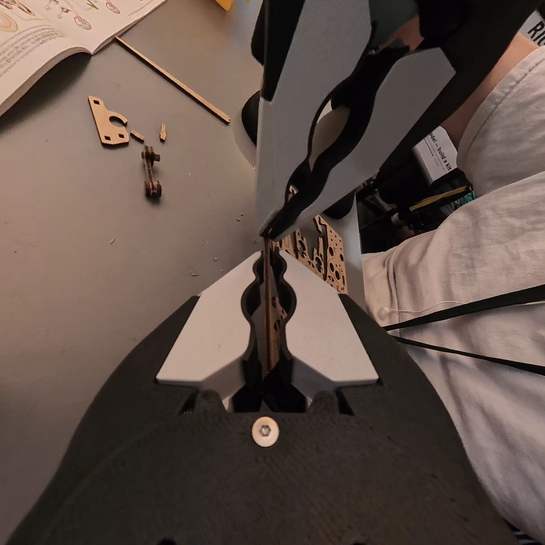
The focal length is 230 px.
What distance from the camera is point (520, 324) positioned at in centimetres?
22.7

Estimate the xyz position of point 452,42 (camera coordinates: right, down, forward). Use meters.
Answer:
(0.065, -0.082, 0.082)

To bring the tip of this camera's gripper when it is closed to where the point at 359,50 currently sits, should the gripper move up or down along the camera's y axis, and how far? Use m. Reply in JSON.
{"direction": "up", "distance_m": 0.062}

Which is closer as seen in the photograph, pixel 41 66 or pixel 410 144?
pixel 410 144

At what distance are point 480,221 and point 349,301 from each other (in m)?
0.297

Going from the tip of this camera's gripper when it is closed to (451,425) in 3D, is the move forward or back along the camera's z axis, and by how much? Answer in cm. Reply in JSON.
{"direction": "back", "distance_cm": 9.8}

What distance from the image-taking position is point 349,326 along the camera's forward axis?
8.1cm

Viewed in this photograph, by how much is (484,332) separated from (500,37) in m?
0.260

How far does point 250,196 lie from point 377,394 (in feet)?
0.665

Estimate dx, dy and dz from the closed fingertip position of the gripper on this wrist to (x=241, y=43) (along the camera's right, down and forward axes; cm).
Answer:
(-4.1, -30.0, 16.0)

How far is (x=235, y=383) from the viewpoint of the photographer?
2.82 inches

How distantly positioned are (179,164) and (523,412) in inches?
14.79

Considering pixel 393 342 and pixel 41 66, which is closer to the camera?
pixel 393 342

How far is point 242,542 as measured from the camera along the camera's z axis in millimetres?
37

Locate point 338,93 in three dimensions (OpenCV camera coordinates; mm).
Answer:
(33, -90, 115)

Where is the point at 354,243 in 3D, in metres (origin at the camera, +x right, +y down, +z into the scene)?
(0.114, -0.041, 0.319)

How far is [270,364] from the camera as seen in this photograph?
14.7 cm

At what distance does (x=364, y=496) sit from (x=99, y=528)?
4.6cm

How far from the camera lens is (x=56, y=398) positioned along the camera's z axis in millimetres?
105

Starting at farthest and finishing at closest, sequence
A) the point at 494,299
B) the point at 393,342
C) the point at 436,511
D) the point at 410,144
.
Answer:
the point at 494,299 → the point at 410,144 → the point at 393,342 → the point at 436,511

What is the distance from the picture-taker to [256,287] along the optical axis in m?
0.103

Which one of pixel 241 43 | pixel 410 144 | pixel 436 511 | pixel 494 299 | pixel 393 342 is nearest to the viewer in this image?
pixel 436 511

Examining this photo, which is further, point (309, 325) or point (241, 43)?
point (241, 43)

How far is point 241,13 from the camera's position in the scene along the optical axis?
13.43 inches

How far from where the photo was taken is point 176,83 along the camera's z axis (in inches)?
8.47

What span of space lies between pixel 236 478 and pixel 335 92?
121 mm

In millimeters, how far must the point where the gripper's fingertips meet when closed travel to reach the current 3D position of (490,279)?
262
